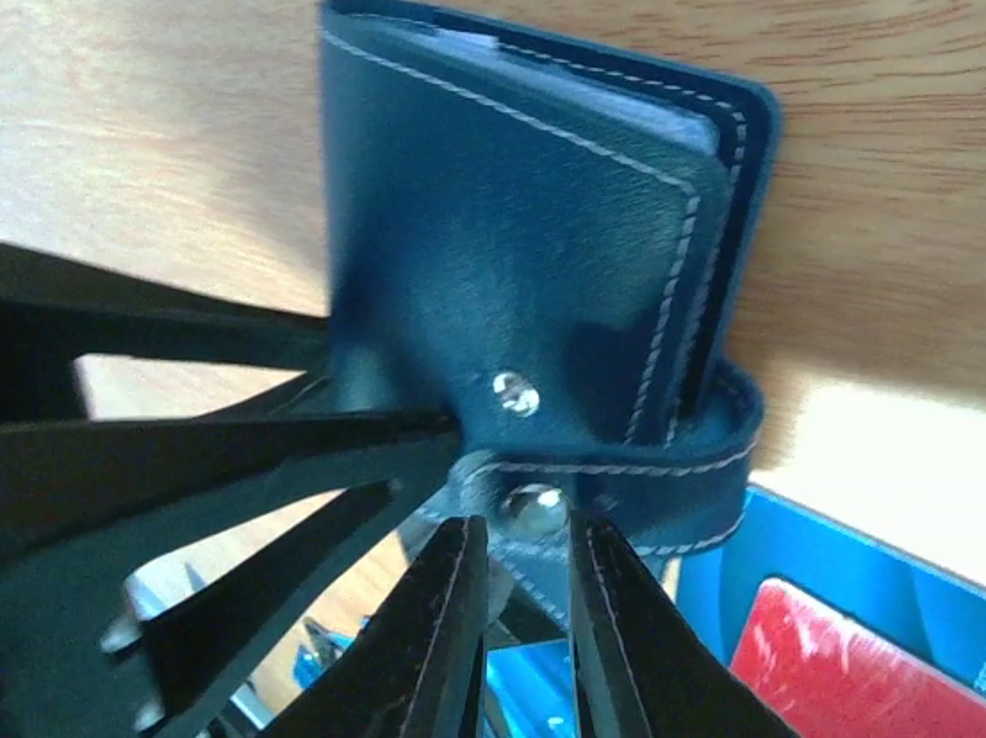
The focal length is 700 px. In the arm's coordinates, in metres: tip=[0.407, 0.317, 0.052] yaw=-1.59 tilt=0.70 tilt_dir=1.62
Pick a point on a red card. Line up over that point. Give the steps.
Red card: at (838, 683)
Spot straight below the gripper: (535, 545)
Gap right in the picture ≈ 0.037 m
Gap up in the picture ≈ -0.035 m
Picture right, in the arm's axes = (cos(yaw), sin(yaw)) = (cos(-1.59), sin(-1.59)) = (-0.019, -1.000)
Picture up, in the arm's axes = (-sin(yaw), cos(yaw)) = (1.000, -0.019)
Move = gap right · picture right + gap up · picture up = 0.037 · (-0.019, -1.000) + (-0.035) · (1.000, -0.019) = (-0.036, -0.036) m
New position = tip + move = (0.407, 0.317) + (-0.036, -0.036) = (0.371, 0.281) m
Length of the move = √((-0.036)² + (-0.036)²) = 0.051 m
Already lined up (within 0.02 m)? 0.051 ≥ 0.02, so no
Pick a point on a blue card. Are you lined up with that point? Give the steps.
Blue card: at (981, 639)
Spot straight below the gripper: (535, 545)
Gap right in the picture ≈ 0.051 m
Gap up in the picture ≈ -0.012 m
Picture right, in the arm's axes = (cos(yaw), sin(yaw)) = (cos(-1.59), sin(-1.59)) = (-0.019, -1.000)
Picture up, in the arm's axes = (-sin(yaw), cos(yaw)) = (1.000, -0.019)
Move = gap right · picture right + gap up · picture up = 0.051 · (-0.019, -1.000) + (-0.012) · (1.000, -0.019) = (-0.013, -0.051) m
New position = tip + move = (0.407, 0.317) + (-0.013, -0.051) = (0.394, 0.266) m
Length of the move = √((-0.013)² + (-0.051)²) = 0.053 m
Lined up (within 0.02 m)? 0.053 ≥ 0.02, so no
